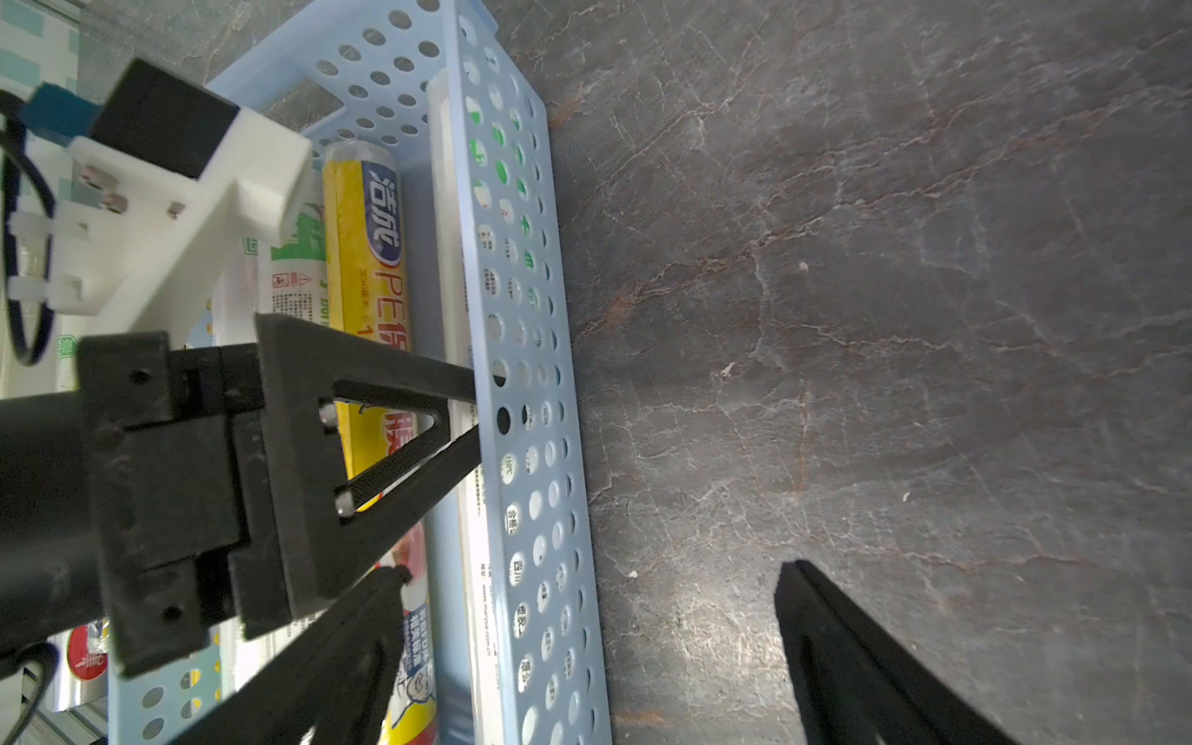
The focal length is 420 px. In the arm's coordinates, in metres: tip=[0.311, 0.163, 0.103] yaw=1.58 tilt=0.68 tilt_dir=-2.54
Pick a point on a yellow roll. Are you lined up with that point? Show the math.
Yellow roll: at (367, 259)
Spot straight below the gripper: (679, 507)
Gap right in the image ≈ -0.155 m
Gap up in the image ≈ 0.110 m
Image right, in the arm's axes = (cos(yaw), sin(yaw)) = (cos(1.58), sin(1.58)) = (-0.009, 1.000)
Image up, in the arm's axes = (-sin(yaw), cos(yaw)) = (-1.000, -0.009)
Move = gap right × image right + gap up × image up = -0.155 × (-0.009, 1.000) + 0.110 × (-1.000, -0.009) = (-0.109, -0.156) m
New position = tip + move = (0.311, 0.163) + (-0.109, -0.156) = (0.202, 0.007) m
Length of the move = √((-0.109)² + (-0.156)²) = 0.190 m
Lined up (within 0.02 m)? 0.190 ≥ 0.02, so no
